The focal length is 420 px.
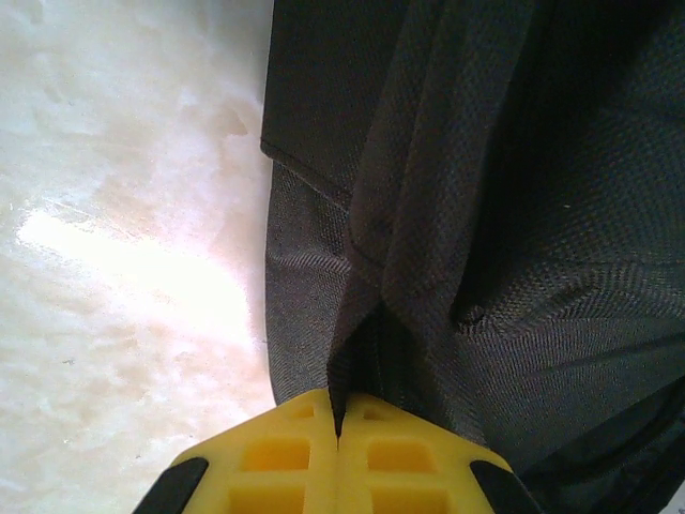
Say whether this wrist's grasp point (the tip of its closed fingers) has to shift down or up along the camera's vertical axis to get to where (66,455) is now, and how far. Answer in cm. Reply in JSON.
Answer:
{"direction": "down", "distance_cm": 6.3}

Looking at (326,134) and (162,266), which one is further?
(162,266)

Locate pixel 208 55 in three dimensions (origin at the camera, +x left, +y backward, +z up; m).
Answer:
(0.044, -0.144, 0.071)

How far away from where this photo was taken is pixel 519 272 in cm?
8.7

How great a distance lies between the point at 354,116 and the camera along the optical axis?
0.109 meters

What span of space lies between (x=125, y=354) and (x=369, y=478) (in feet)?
0.541

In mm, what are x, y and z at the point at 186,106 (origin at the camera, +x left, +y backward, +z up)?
(53, -149, 55)

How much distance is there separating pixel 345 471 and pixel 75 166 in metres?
0.140

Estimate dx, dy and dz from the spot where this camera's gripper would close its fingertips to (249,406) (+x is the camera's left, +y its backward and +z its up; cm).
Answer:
(4.9, -14.2, -4.7)

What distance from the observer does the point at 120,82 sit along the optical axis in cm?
13.9

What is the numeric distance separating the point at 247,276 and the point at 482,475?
0.148 meters

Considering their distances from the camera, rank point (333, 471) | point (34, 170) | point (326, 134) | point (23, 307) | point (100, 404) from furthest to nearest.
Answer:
point (100, 404) > point (23, 307) > point (34, 170) > point (326, 134) > point (333, 471)

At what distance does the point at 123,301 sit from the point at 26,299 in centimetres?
3.4

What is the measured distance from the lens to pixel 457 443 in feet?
0.225

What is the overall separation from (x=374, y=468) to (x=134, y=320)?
0.483ft

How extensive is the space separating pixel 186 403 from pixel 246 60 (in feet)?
0.548

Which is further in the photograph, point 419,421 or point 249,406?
point 249,406

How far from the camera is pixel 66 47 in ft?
0.424

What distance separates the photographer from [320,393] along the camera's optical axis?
0.088m

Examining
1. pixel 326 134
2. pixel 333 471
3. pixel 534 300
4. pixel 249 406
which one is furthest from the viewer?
pixel 249 406

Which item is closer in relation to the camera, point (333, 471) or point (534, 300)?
point (333, 471)

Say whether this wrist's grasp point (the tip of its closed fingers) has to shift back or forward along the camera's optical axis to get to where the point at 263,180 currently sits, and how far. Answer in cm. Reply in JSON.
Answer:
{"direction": "forward", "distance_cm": 7.9}

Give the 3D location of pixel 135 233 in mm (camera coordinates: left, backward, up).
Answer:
(79, -165, 10)

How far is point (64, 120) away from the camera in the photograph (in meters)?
0.138

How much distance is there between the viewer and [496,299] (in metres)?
0.090

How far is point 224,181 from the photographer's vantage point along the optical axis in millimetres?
168

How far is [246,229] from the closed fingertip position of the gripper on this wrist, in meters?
0.107
